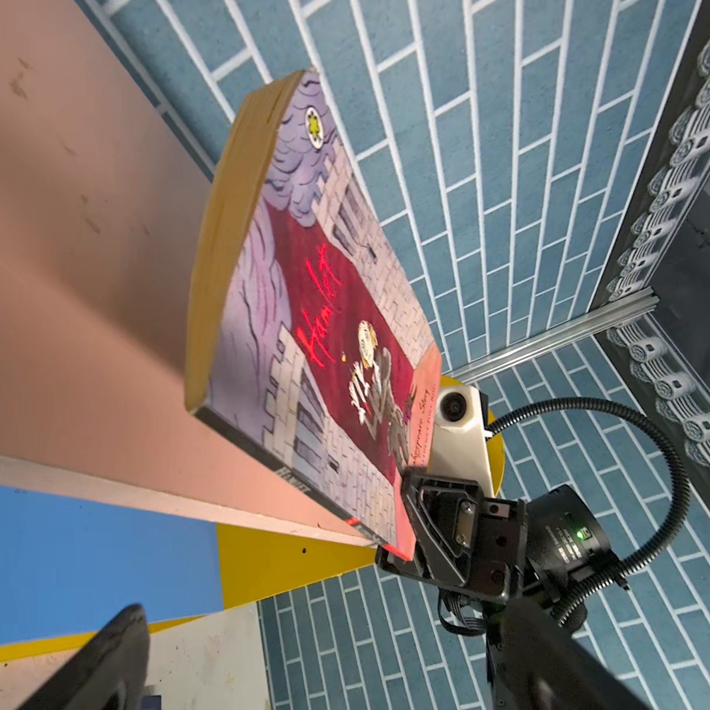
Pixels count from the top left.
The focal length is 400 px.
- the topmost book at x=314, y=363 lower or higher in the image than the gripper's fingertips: higher
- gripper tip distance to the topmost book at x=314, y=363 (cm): 7.2
